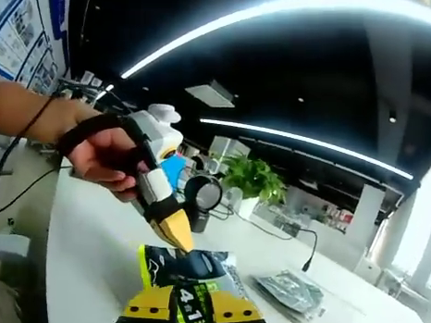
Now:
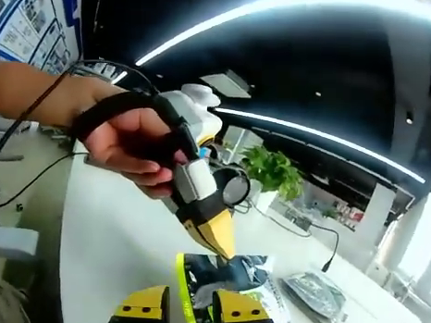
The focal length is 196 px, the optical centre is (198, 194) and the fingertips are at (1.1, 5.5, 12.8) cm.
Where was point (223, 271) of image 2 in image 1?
[181, 263]
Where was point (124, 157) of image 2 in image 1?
[100, 169]
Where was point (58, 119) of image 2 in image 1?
[47, 138]
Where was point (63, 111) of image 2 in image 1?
[51, 130]
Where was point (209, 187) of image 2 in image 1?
[165, 190]
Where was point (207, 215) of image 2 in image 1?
[165, 214]
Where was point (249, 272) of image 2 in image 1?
[208, 264]
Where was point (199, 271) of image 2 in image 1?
[159, 261]
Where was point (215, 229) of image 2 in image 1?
[172, 226]
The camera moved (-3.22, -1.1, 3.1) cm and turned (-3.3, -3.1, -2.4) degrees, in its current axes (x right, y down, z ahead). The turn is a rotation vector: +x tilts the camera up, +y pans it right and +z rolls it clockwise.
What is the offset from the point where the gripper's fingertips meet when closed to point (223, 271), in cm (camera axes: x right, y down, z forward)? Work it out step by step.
Match in image 1: (181, 263)
Lens distortion: small
Without the rotation = (181, 263) rotated by (3.3, 3.1, 2.4) degrees = (189, 250)
Parallax in x = 189 - 223 = -34 px
Pixels from centre = 189 - 198 = -9 px
Depth = (focal length * move right - pixels from centre * move ahead) / parallax = (196 * (-3.22) - (-9) * 3.1) / (-34) = (-631.12 - (-27.9)) / (-34) = -603.22 / (-34) = 17.7 cm
Right of the camera: about 2.3 cm
Down from the camera: about 7.4 cm
Offset = (right, down, depth) - fingertips = (2.3, 7.4, 17.7) - (1.1, 5.5, 12.8) = (1.2, 1.9, 4.9) cm
Between the fingers? no
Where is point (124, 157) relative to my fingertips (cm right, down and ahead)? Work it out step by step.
Match in image 1: (100, 169)
Lens distortion: too large to triangulate
Depth by eye: about 18.7 cm
Right of the camera: about -7.6 cm
Down from the camera: about -3.8 cm
Offset = (right, down, depth) - fingertips = (-7.6, -3.8, 18.7) - (1.1, 5.5, 12.8) = (-8.7, -9.3, 5.9) cm
Between the fingers? no
